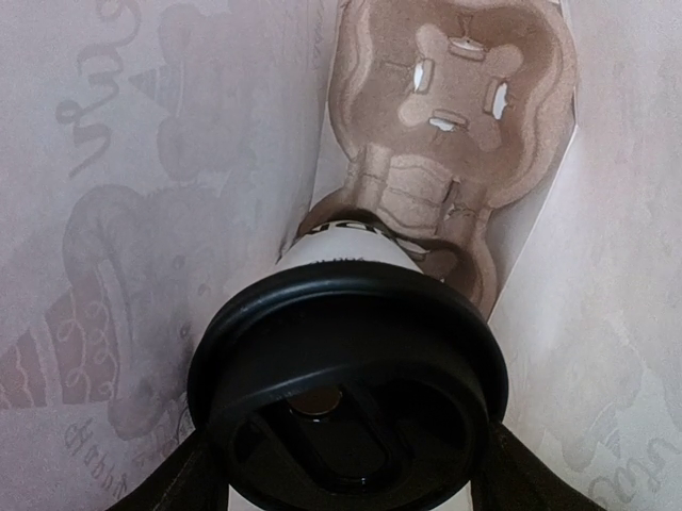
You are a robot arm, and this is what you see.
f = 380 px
<question>Report the depth value at the spot at pixel <298, 465>. Answer in centimeters.</question>
<answer>8.1 centimeters</answer>
<question>i need the depth for the spot at pixel <355, 386>
Answer in centimeters.</question>
<answer>7.7 centimeters</answer>
<question>4 centimeters — is the spot at pixel <329, 287> closer than that to the camera?</question>
<answer>no</answer>
<question>So how far away from us is the spot at pixel <290, 367> in this picture? Answer in centimeters.</question>
<answer>7.0 centimeters</answer>
<question>Please tell me the depth of the spot at pixel <244, 483> as seen from the camera. Answer in centimeters.</question>
<answer>7.9 centimeters</answer>
<question>Can you tell how far the spot at pixel <517, 462> is from the camera? Answer in centimeters.</question>
<answer>6.5 centimeters</answer>
<question>Please give distance of the spot at pixel <329, 287> from the spot at pixel <355, 386>. Answer in centimeters.</question>
<answer>2.2 centimeters</answer>
